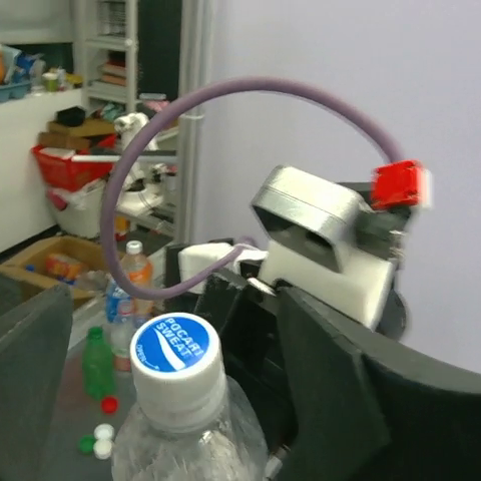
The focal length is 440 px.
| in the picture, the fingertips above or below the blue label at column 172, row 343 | above |
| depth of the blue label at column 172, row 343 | 14.3 centimetres |
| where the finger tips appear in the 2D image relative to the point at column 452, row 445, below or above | above |
